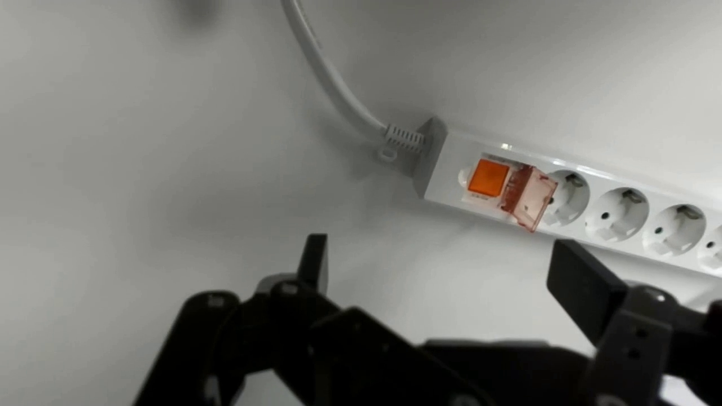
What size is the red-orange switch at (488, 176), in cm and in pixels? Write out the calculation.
Actual size ≈ 2.1 cm
Edge pixels: (482, 194), (494, 161)
Size in the image = √((494 - 482)² + (194 - 161)²) = 35 px
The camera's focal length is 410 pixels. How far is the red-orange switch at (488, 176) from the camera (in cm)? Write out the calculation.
Distance from the camera = focal length · actual size / size in the image = 410 · 2.1 / 35 = 24.6 cm
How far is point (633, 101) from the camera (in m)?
0.27
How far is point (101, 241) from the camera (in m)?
0.31
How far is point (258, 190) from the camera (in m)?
0.30
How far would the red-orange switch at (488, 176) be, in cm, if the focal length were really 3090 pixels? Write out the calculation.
Distance from the camera = focal length · actual size / size in the image = 3090 · 2.1 / 35 = 185.4 cm
